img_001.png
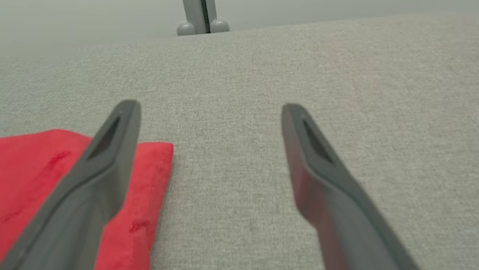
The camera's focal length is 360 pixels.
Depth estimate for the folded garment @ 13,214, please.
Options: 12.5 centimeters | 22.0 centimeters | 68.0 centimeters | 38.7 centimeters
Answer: 22.0 centimeters
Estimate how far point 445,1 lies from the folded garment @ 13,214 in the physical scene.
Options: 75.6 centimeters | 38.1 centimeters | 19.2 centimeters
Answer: 75.6 centimeters
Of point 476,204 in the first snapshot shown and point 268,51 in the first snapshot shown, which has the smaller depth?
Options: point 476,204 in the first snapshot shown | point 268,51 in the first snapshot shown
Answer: point 476,204 in the first snapshot shown
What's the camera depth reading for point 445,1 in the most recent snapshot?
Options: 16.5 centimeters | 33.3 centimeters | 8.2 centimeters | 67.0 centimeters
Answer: 67.0 centimeters
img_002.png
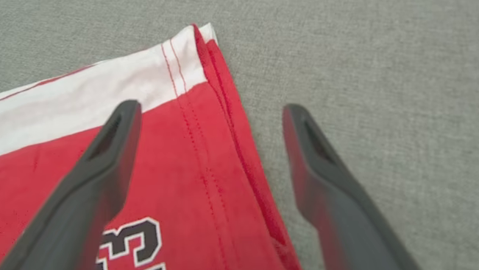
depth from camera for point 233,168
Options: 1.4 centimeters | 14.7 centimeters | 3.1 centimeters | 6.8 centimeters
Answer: 14.7 centimeters
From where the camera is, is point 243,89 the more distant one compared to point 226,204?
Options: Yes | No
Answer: Yes
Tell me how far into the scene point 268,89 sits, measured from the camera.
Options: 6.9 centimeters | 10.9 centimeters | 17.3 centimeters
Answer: 17.3 centimeters
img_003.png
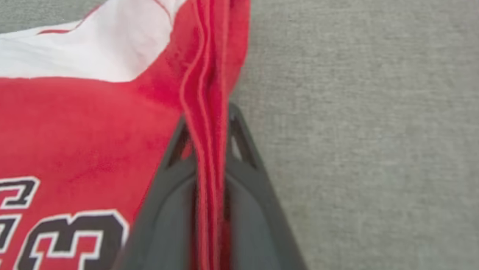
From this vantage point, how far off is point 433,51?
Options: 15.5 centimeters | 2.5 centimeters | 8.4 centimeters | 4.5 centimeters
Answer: 15.5 centimeters
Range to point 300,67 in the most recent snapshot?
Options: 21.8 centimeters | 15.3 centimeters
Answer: 15.3 centimeters
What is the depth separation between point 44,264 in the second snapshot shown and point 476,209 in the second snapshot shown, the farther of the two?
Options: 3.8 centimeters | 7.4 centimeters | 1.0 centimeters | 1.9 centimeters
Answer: 7.4 centimeters
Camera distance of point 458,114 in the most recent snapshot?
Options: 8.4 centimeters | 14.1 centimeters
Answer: 14.1 centimeters
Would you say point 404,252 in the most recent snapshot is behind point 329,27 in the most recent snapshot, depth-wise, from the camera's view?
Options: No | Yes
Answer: No
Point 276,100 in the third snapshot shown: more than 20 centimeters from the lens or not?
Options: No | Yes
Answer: No
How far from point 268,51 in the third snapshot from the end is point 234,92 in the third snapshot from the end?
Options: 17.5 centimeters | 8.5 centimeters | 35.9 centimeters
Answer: 8.5 centimeters
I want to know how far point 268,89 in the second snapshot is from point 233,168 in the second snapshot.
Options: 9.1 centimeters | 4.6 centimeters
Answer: 4.6 centimeters
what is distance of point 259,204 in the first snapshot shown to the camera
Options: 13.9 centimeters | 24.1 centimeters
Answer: 24.1 centimeters
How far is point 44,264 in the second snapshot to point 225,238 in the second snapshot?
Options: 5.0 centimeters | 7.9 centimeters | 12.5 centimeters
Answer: 7.9 centimeters
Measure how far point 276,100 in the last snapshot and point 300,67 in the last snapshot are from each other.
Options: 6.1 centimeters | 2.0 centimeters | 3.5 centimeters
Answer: 2.0 centimeters
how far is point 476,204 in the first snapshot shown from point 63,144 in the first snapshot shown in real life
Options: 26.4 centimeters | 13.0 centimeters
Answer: 26.4 centimeters
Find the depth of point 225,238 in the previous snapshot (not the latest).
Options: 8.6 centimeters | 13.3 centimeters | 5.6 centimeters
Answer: 13.3 centimeters
